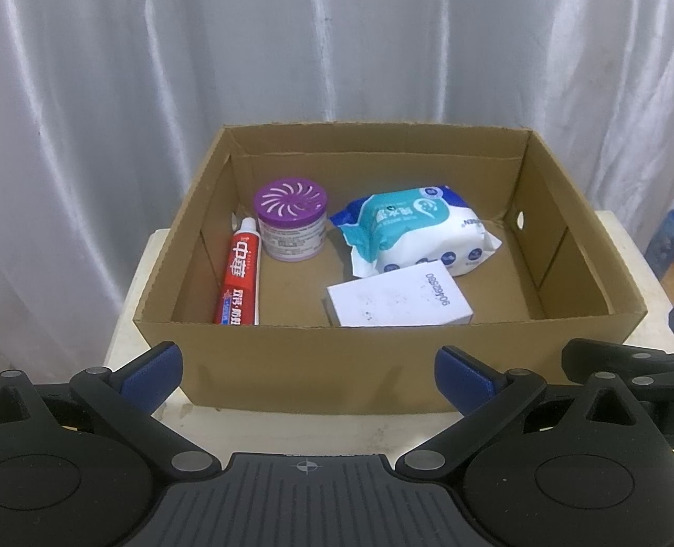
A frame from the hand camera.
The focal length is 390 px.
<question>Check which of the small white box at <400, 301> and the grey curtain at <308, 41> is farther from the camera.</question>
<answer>the grey curtain</answer>
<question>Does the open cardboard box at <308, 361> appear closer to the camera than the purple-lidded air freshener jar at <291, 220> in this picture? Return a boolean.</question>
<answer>true</answer>
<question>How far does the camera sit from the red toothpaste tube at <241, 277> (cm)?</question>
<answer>roughly 30.5 cm</answer>
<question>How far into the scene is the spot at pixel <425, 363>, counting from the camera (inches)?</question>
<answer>roughly 7.6 in</answer>
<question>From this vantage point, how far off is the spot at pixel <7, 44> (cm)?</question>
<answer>roughly 20.7 cm</answer>
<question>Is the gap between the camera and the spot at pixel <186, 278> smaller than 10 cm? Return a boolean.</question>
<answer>false</answer>
